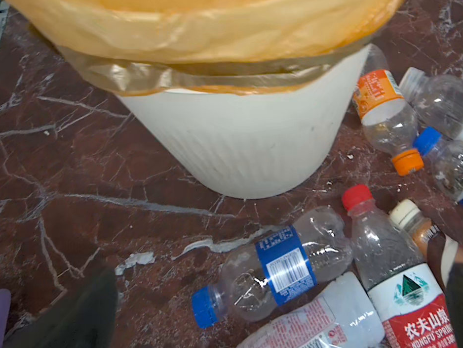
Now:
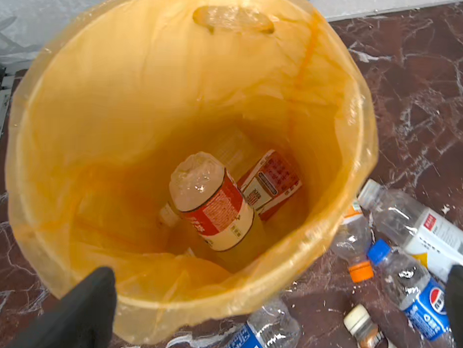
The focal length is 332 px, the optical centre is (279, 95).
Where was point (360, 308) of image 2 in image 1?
[408, 202]
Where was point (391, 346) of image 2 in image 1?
[450, 240]
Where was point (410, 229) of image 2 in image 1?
out of view
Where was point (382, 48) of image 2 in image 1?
out of view
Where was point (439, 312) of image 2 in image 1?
out of view
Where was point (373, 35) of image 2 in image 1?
out of view
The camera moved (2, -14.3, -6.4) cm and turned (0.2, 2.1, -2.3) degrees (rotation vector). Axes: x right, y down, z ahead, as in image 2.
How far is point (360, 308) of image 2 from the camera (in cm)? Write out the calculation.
Same point in image 1: (408, 202)
Lens distortion: small, but non-square pixels can throw off triangulation
Depth ≈ 42.9 cm
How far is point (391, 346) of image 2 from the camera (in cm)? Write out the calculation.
Same point in image 1: (450, 240)
Lens distortion: small, but non-square pixels can throw off triangulation
Depth ≈ 40.1 cm
